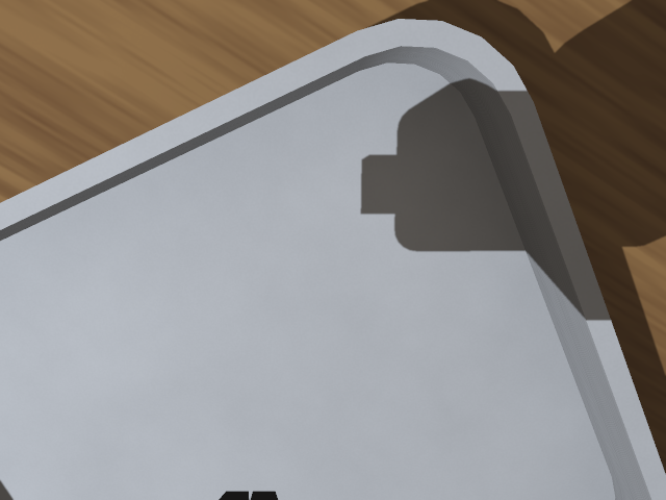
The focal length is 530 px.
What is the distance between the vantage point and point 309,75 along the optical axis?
147 millimetres

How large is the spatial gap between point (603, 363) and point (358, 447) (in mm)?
101

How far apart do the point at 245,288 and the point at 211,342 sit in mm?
26

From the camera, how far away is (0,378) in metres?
0.213

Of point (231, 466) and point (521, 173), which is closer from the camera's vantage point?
point (521, 173)

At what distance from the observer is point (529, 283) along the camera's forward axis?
7.96 inches

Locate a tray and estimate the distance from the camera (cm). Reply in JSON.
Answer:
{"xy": [319, 299], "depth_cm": 20.4}

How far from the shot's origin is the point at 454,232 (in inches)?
7.79

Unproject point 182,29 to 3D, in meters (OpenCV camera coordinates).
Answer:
(-0.052, -0.076, 0.185)

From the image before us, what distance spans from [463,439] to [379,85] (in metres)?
0.142

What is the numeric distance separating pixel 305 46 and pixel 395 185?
0.058m

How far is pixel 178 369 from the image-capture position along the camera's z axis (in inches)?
8.32

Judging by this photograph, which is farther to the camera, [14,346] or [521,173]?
[14,346]

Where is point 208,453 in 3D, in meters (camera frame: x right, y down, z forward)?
(-0.051, 0.084, 0.220)

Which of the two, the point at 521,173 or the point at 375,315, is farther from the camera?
the point at 375,315

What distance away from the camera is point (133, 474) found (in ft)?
0.729

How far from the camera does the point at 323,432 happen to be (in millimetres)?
217

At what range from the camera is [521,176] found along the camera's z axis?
16.4cm
